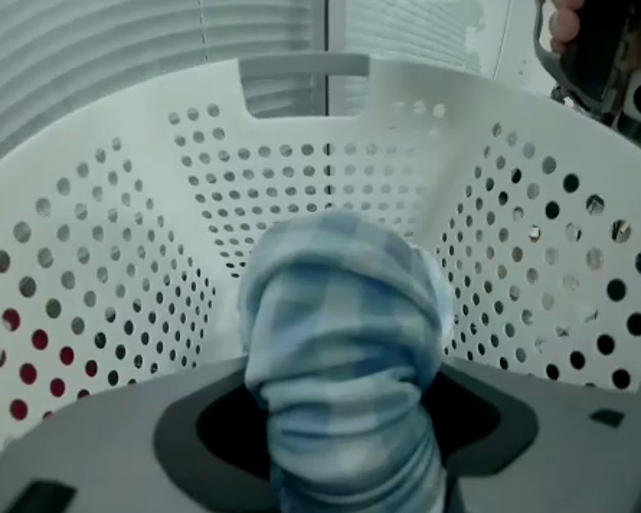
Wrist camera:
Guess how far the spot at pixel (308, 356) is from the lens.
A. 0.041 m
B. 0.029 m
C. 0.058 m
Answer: C
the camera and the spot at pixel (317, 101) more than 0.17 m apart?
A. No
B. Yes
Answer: B
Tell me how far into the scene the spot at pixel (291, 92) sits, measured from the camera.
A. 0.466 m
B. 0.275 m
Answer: B
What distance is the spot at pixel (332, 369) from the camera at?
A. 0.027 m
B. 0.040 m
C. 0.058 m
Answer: C
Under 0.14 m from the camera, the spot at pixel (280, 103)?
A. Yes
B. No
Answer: B
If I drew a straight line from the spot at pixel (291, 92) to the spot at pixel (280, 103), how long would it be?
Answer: 0.023 m
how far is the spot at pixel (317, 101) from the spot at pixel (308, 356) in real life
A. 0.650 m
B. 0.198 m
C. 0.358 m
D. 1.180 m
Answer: C
